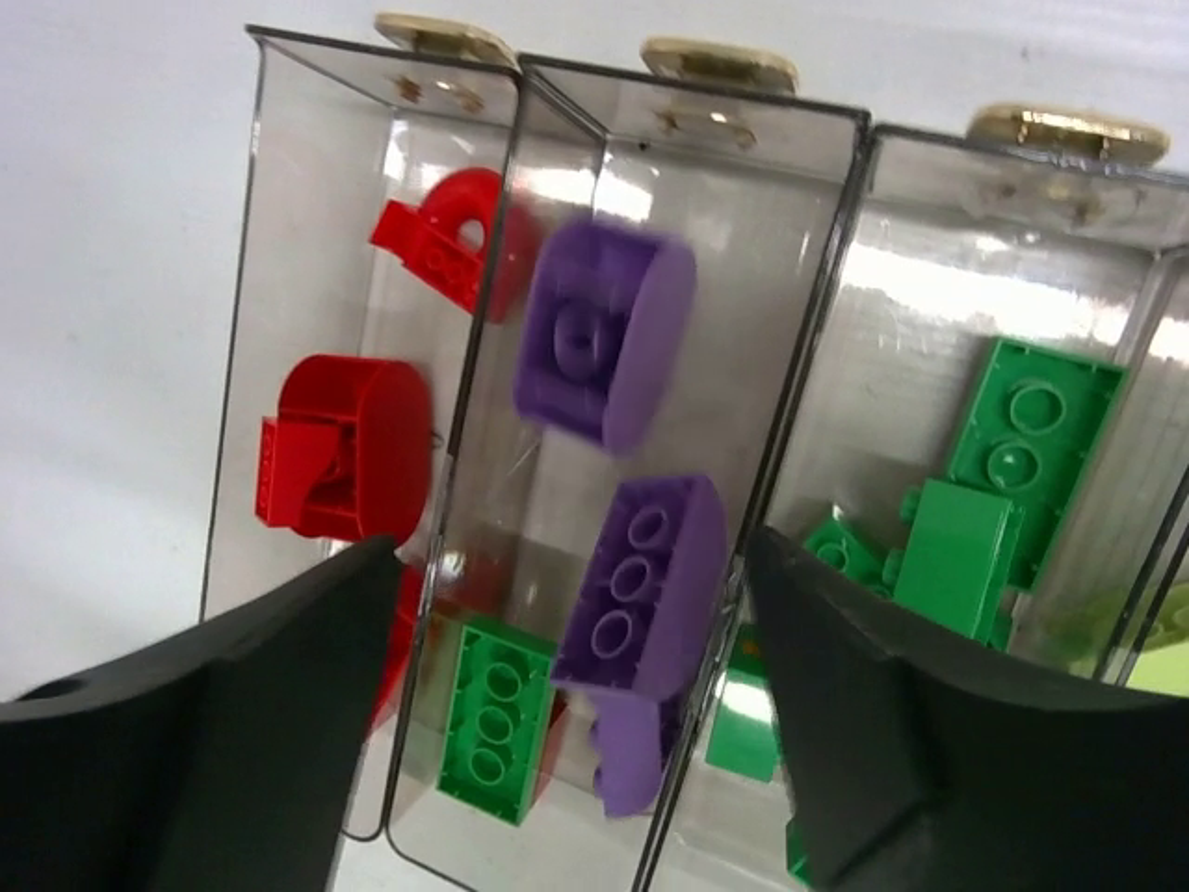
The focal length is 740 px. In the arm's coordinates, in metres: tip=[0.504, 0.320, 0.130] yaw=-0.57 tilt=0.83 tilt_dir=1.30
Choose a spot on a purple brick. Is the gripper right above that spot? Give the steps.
Purple brick: at (634, 734)
Spot straight below the gripper: (646, 502)
Error right in the picture ≈ -0.004 m
Error up in the picture ≈ -0.069 m
Picture right, in the arm's axes = (cos(yaw), sin(yaw)) = (cos(-0.57), sin(-0.57)) = (0.842, -0.540)
Picture up, in the arm's axes = (-sin(yaw), cos(yaw)) = (0.540, 0.842)
Move = error right · picture right + error up · picture up = -0.004 · (0.842, -0.540) + (-0.069) · (0.540, 0.842) = (-0.041, -0.056) m
Target = tip + move = (0.504, 0.320) + (-0.041, -0.056) = (0.463, 0.264) m
Distance to move = √((-0.041)² + (-0.056)²) = 0.069 m
Lined up (within 0.02 m)? 0.069 ≥ 0.02, so no
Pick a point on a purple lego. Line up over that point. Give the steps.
Purple lego: at (614, 287)
Spot straight below the gripper: (646, 502)
Error right in the picture ≈ -0.005 m
Error up in the picture ≈ 0.058 m
Picture right, in the arm's axes = (cos(yaw), sin(yaw)) = (cos(-0.57), sin(-0.57)) = (0.842, -0.540)
Picture up, in the arm's axes = (-sin(yaw), cos(yaw)) = (0.540, 0.842)
Move = error right · picture right + error up · picture up = -0.005 · (0.842, -0.540) + 0.058 · (0.540, 0.842) = (0.027, 0.052) m
Target = tip + move = (0.504, 0.320) + (0.027, 0.052) = (0.531, 0.372) m
Distance to move = √(0.027² + 0.052²) = 0.059 m
Lined up before moving (within 0.02 m)? 0.059 ≥ 0.02, so no
